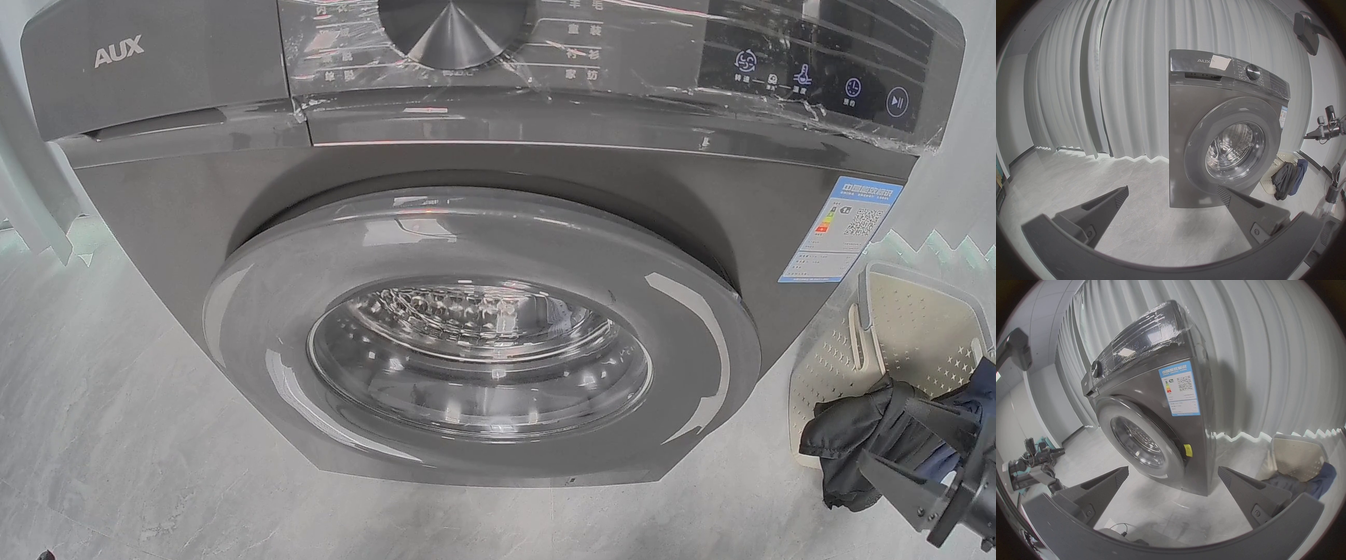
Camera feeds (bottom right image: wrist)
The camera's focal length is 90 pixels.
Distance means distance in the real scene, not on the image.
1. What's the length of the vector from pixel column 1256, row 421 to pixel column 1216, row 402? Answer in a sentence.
Between pixel column 1256, row 421 and pixel column 1216, row 402, the distance is 39.5 cm.
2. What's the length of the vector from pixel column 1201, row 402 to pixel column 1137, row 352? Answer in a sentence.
Between pixel column 1201, row 402 and pixel column 1137, row 352, the distance is 17.0 cm.
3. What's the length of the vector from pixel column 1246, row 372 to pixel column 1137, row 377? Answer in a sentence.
Between pixel column 1246, row 372 and pixel column 1137, row 377, the distance is 75.6 cm.
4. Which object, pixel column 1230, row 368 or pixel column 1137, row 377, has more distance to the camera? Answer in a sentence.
Of pixel column 1230, row 368 and pixel column 1137, row 377, the one sitting further away is pixel column 1230, row 368.
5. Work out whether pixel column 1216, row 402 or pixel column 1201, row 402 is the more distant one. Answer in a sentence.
Of pixel column 1216, row 402 and pixel column 1201, row 402, the one sitting further away is pixel column 1216, row 402.
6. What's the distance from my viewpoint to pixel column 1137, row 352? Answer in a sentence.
The picture puts pixel column 1137, row 352 at a depth of 16.3 cm.
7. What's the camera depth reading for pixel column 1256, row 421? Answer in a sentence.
Measured from the camera, pixel column 1256, row 421 is 64.3 cm away.
